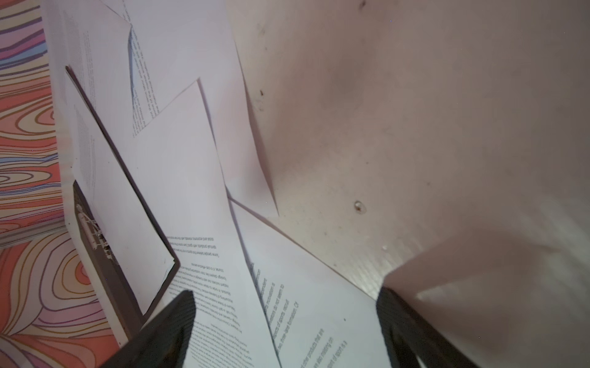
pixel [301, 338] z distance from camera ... 134 millimetres
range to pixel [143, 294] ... 324 millimetres
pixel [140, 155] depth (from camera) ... 214 millimetres
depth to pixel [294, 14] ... 89 millimetres
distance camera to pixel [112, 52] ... 198 millimetres
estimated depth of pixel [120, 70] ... 197 millimetres
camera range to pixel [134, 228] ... 273 millimetres
